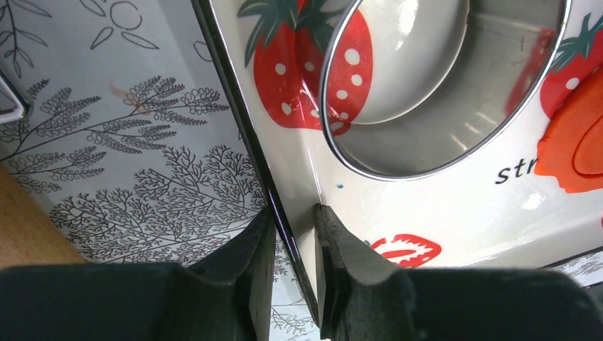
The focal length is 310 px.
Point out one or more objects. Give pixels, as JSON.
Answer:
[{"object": "metal ring cutter", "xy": [441, 85]}]

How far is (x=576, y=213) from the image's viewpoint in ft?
0.683

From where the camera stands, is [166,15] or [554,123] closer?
[166,15]

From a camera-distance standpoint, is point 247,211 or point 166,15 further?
point 247,211

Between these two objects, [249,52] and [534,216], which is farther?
[534,216]

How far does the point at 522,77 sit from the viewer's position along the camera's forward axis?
115 millimetres

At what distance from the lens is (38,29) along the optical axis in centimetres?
8.6

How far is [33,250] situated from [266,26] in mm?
111

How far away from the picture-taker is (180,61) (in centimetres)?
10.0

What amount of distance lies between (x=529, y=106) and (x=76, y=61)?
18.3 cm

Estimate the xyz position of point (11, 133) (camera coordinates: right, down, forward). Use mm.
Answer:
(-97, -13, 101)

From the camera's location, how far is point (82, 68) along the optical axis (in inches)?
3.71

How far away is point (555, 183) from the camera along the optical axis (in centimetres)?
18.2

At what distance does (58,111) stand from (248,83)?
6.3cm

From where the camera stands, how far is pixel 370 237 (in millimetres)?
177

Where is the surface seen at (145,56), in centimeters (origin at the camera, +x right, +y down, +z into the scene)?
(-5.0, -3.7, 9.6)

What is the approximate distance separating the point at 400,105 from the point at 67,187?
13.7 centimetres

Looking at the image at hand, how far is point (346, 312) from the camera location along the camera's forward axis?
6.3 cm
